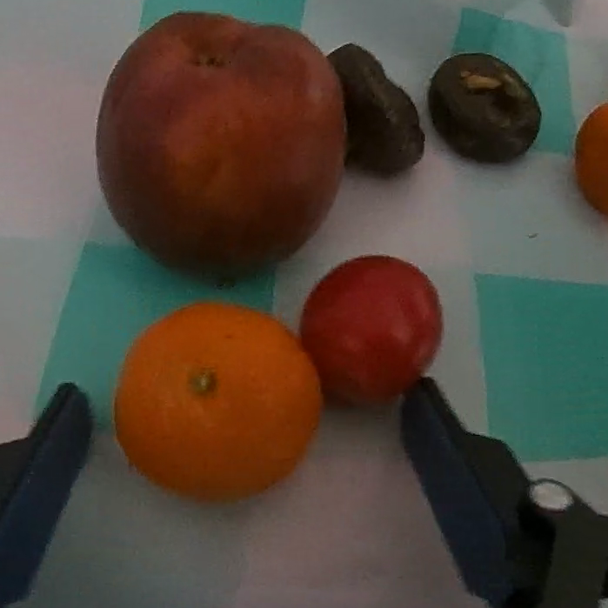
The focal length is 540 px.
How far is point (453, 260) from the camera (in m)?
0.144
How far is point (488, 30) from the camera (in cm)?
18.2
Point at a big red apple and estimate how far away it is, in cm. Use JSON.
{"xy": [219, 136], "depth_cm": 10.9}
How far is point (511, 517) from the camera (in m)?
0.067
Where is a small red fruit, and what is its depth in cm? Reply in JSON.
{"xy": [373, 329], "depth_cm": 10.2}
